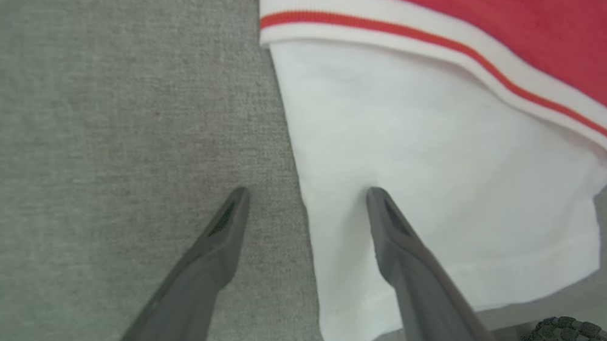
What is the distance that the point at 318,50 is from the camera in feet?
0.309

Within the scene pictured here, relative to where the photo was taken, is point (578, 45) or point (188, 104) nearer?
point (188, 104)

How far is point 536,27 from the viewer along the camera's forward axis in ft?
0.360

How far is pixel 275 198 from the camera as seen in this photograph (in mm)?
100

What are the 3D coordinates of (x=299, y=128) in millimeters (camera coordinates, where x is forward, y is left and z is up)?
(98, 2, 14)

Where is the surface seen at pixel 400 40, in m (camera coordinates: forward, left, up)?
(0.096, -0.031, 0.043)

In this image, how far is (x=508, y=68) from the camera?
0.109 metres

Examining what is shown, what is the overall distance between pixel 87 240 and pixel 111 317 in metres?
0.027

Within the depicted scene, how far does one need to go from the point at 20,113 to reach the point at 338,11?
0.319 feet

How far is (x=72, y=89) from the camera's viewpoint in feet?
0.276

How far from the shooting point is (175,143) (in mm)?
90

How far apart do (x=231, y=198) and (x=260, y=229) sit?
0.016 metres

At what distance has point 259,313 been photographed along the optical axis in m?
0.106

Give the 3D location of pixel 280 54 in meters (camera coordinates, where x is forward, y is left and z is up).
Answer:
(0.092, 0.008, 0.036)

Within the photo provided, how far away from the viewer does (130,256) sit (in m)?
0.092

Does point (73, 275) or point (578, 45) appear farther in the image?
point (578, 45)

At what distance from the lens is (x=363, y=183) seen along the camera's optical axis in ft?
0.355

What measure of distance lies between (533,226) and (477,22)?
86 millimetres

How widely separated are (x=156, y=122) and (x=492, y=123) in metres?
0.122

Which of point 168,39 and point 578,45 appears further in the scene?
point 578,45

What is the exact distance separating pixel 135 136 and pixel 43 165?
0.027 m
